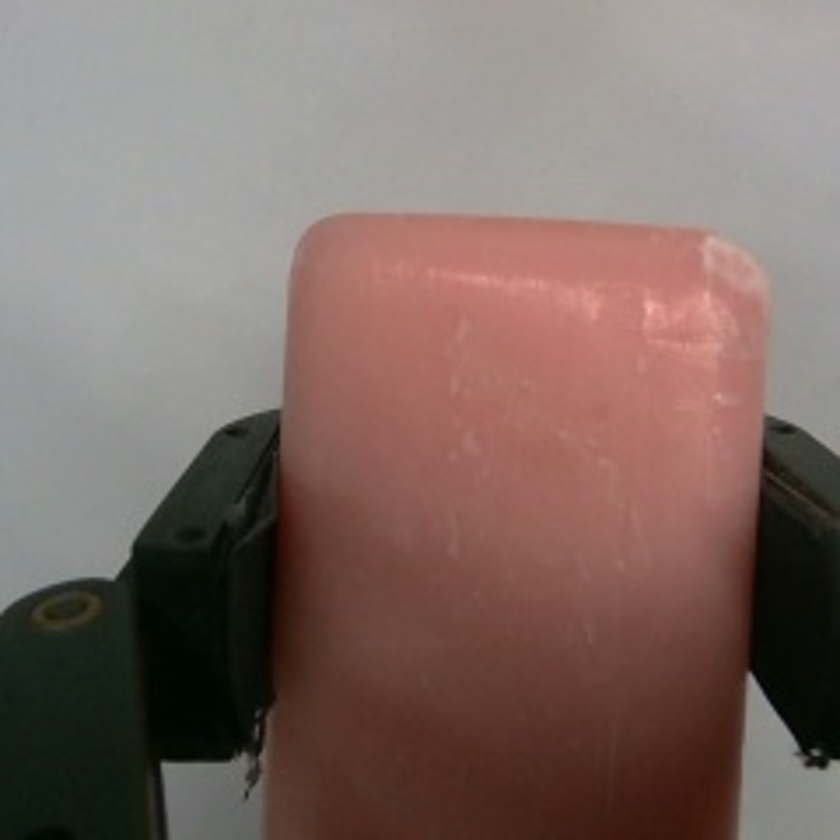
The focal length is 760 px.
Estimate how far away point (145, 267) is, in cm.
15.6
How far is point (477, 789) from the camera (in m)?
0.065
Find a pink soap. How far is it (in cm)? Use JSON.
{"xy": [523, 397], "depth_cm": 6.4}
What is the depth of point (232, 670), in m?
0.068
